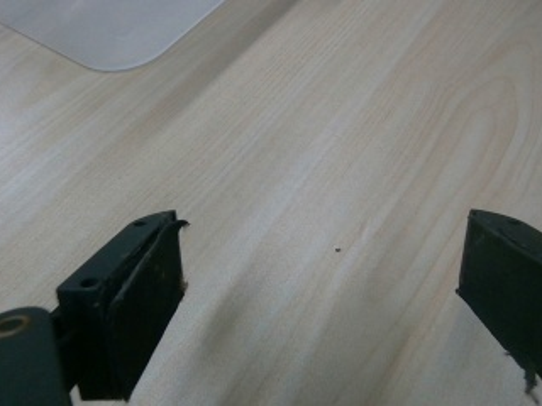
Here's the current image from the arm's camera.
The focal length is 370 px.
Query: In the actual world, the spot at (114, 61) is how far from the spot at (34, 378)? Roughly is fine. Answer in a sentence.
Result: The vector from the spot at (114, 61) to the spot at (34, 378) has a length of 18 cm.
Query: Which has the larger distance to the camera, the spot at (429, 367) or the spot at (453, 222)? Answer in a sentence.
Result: Looking at the spot at (429, 367) and the spot at (453, 222), the one further back is the spot at (453, 222).
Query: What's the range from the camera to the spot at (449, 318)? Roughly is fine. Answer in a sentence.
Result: From where the picture was taken, the spot at (449, 318) is about 12 cm away.
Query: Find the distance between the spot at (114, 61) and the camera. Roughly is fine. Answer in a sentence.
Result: The distance between the camera and the spot at (114, 61) comes out to 19 cm.
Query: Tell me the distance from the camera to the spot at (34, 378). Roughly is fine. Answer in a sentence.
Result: The distance between the camera and the spot at (34, 378) comes out to 5 cm.
